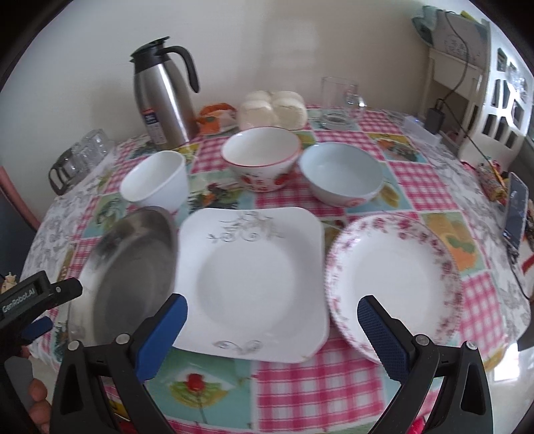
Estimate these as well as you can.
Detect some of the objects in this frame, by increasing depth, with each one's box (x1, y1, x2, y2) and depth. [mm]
white floral round plate: [325, 213, 463, 363]; 215 mm
white square plate: [174, 207, 329, 363]; 217 mm
stainless steel bowl: [68, 207, 177, 346]; 219 mm
white bowl with red rim: [299, 142, 384, 208]; 272 mm
white bowl with red rim: [221, 127, 302, 192]; 319 mm
white cup: [119, 151, 189, 213]; 321 mm
clear glass mug: [320, 76, 366, 131]; 354 mm
white bread bun: [237, 100, 278, 131]; 361 mm
white bread bun: [272, 97, 308, 130]; 366 mm
white bread bun: [271, 90, 305, 105]; 374 mm
white bread bun: [244, 90, 272, 102]; 385 mm
orange plastic bag: [196, 103, 237, 135]; 397 mm

